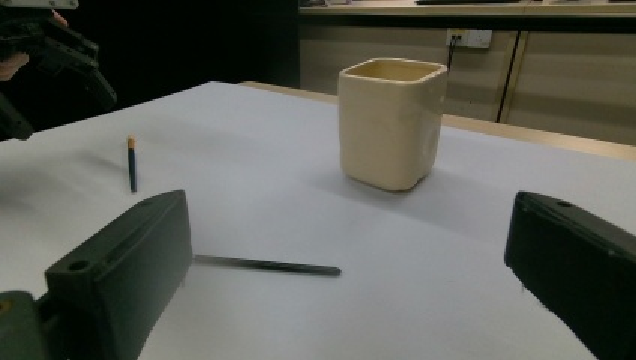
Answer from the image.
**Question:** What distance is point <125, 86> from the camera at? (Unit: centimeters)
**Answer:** 89.1 centimeters

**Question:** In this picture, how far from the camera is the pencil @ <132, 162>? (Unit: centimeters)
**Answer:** 39.6 centimeters

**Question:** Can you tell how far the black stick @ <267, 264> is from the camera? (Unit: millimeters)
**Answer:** 244 millimeters

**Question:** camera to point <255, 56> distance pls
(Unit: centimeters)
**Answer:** 126.6 centimeters

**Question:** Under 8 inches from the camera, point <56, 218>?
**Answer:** no

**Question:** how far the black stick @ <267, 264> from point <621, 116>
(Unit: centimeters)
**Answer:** 146.1 centimeters

